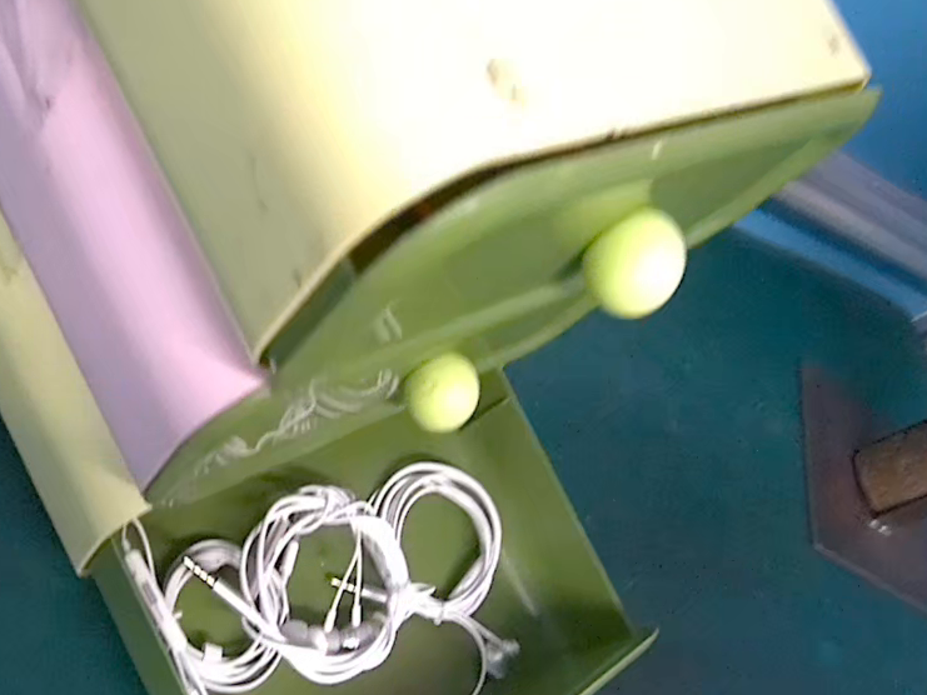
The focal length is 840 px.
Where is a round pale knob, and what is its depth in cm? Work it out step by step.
Position in the image: (632, 259)
Edges: (591, 293), (683, 237)
Apparent size = √((683 − 591)² + (293 − 237)²) = 108 px
True size ≈ 2.4 cm
Depth = focal length × true size / apparent size = 840 × 2.4 / 108 = 18.7 cm
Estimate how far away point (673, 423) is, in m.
0.491
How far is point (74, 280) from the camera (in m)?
0.210
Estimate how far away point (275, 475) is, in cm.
34.4
